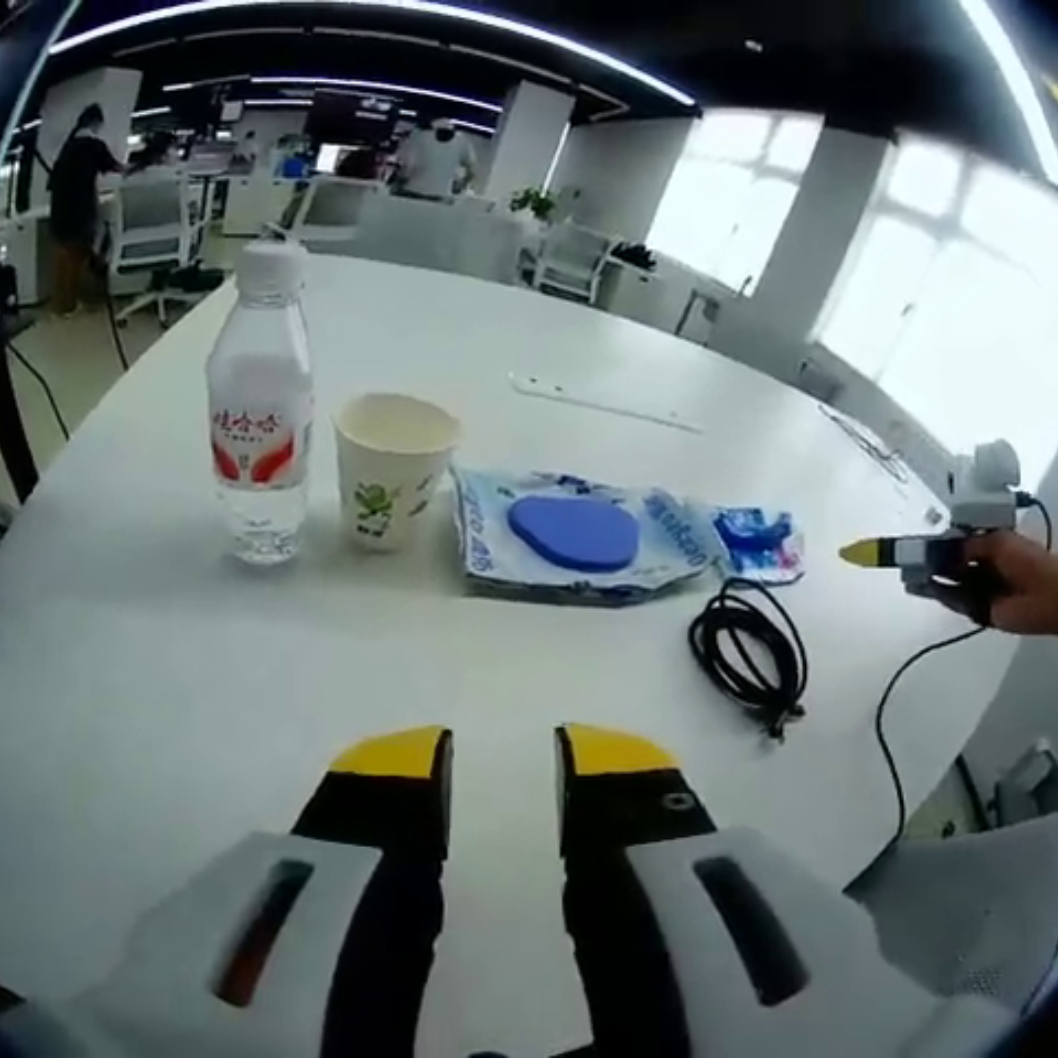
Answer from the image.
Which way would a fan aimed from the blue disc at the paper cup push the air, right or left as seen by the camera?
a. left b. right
a. left
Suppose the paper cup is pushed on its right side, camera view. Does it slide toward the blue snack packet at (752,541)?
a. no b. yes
a. no
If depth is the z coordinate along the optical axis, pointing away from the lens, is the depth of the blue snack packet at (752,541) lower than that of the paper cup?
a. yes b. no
b. no
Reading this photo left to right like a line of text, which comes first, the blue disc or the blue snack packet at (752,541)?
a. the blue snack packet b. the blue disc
b. the blue disc
